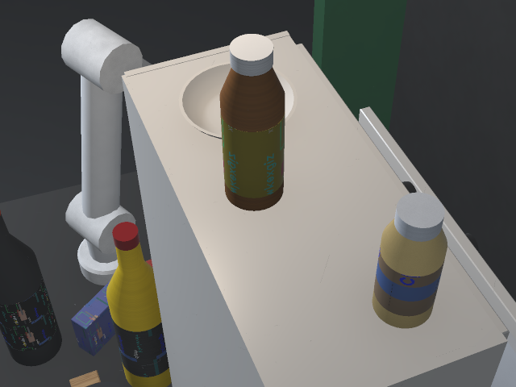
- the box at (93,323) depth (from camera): 46.5 in
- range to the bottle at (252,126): 23.6 in
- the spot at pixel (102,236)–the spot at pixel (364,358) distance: 28.1 in
